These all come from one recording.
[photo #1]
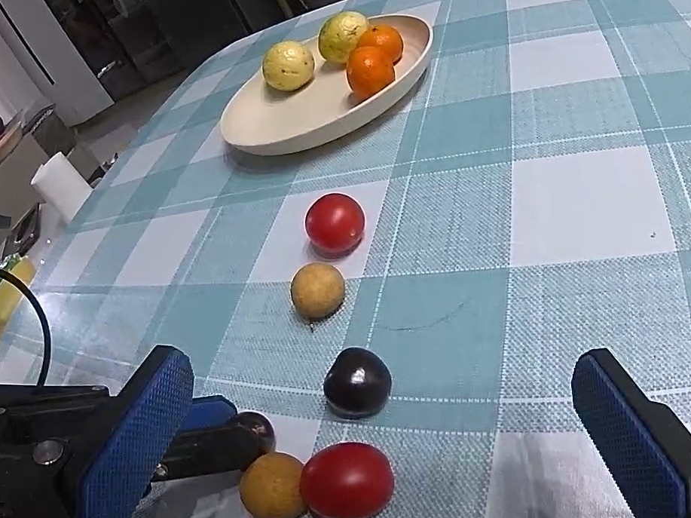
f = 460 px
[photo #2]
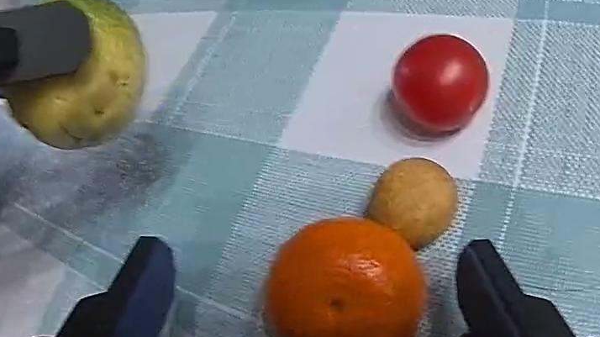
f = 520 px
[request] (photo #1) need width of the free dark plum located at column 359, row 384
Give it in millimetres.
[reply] 26mm
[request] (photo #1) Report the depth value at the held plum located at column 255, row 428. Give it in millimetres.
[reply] 174mm
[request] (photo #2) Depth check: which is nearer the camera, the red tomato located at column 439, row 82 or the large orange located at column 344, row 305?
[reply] the large orange
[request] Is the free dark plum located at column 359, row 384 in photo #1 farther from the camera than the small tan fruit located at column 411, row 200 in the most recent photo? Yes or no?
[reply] yes
